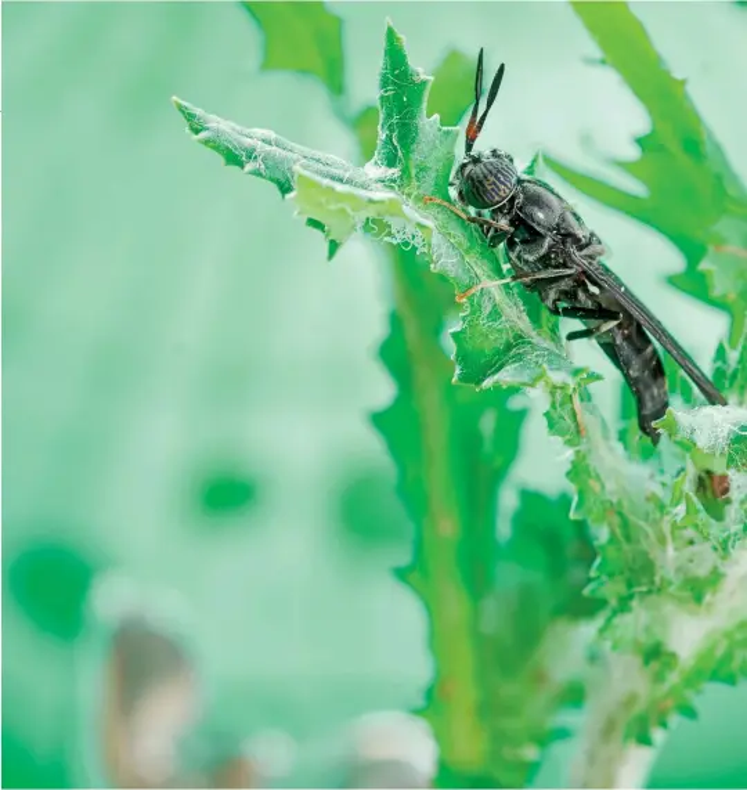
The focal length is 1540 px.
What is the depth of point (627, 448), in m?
0.07
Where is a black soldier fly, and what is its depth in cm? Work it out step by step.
Pixel: (566, 266)
Endpoints: (466, 130), (721, 404)
Size in pixels = √((721 − 466)² + (404 − 130)²) = 374 px
Actual size ≈ 1.7 cm
Depth = focal length × actual size ÷ size in pixels = 1540 × 1.7 ÷ 374 = 7.0 cm
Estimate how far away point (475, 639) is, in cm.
8.0
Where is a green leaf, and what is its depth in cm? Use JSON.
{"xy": [269, 152], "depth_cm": 5.9}
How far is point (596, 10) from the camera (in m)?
0.08
